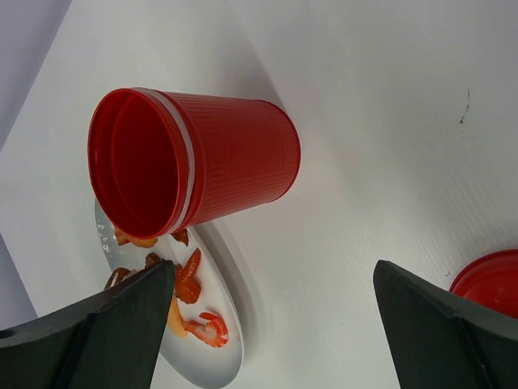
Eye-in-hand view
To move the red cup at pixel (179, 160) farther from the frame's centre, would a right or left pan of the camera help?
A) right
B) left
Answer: A)
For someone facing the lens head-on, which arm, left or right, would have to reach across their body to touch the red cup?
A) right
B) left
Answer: B)
